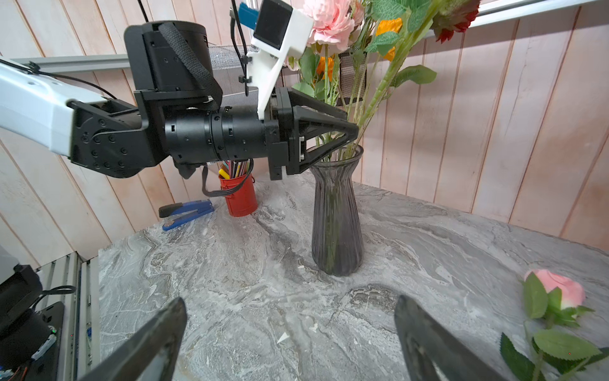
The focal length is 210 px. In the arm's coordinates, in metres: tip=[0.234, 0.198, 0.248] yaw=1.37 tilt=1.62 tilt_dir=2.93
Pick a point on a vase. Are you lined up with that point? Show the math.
Vase: at (337, 245)
Spot straight below the gripper: below the picture
Error right in the picture ≈ 0.055 m
Error up in the picture ≈ 0.244 m
Picture right, in the arm's axes = (cos(yaw), sin(yaw)) = (cos(1.37), sin(1.37)) = (0.199, 0.980)
Picture up, in the arm's axes = (-sin(yaw), cos(yaw)) = (-0.980, 0.199)
Move = error right × picture right + error up × picture up = 0.055 × (0.199, 0.980) + 0.244 × (-0.980, 0.199) = (-0.228, 0.102) m
New position = tip + move = (0.234, 0.198) + (-0.228, 0.102) = (0.006, 0.300) m
Length of the move = √((-0.228)² + 0.102²) = 0.250 m
Lined up (within 0.02 m)? 0.250 ≥ 0.02, so no
